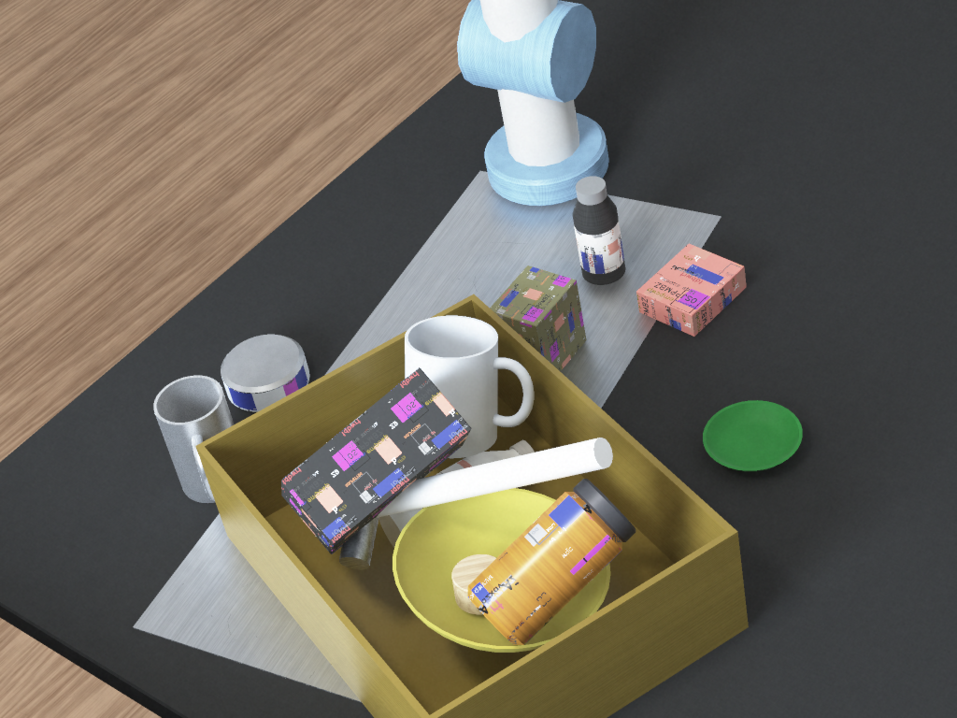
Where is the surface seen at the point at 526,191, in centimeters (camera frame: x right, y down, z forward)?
(5.1, -17.9, 220.2)

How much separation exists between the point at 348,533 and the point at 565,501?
194mm

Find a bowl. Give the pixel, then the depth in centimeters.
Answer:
(752, 436), 190.9 centimeters

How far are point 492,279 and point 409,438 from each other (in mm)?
454

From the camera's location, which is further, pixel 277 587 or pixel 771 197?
pixel 771 197

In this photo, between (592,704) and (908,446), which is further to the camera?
(908,446)

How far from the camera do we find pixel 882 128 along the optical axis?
2.223 meters

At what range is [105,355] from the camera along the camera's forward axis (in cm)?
344.8

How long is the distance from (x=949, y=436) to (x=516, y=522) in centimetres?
41.1

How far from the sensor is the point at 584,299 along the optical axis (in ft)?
6.865

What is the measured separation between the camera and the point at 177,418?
6.429ft

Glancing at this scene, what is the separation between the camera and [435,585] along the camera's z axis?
174.1 centimetres

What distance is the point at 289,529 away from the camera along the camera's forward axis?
191.6 cm

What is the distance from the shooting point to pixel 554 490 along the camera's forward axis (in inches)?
74.73

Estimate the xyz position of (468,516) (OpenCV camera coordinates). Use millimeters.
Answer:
(-8, 136, 1781)

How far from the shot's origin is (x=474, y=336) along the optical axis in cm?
189.2

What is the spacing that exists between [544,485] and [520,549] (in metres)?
0.267

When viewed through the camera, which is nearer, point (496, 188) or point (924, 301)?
point (924, 301)
